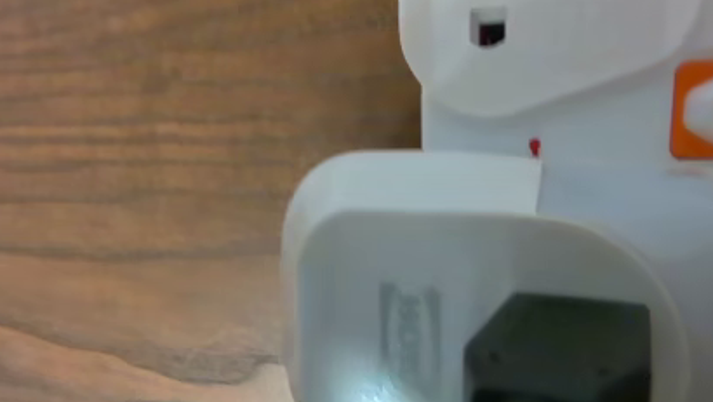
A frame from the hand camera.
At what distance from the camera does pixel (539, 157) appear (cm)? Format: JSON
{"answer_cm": 9.8}
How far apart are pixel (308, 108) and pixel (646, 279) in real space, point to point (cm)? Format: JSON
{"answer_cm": 9.9}
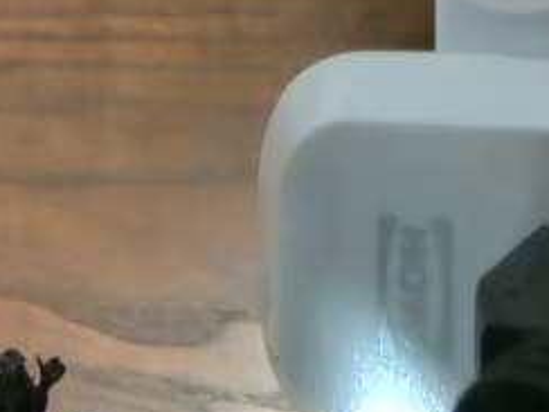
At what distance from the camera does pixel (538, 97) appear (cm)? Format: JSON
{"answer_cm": 7.3}
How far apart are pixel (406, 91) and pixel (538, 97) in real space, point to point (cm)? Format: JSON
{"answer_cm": 1.5}
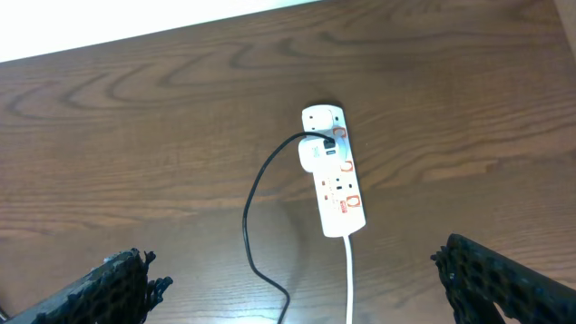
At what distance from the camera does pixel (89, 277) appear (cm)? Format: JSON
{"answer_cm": 7.5}
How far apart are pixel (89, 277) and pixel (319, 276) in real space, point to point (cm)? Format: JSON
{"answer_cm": 42.4}
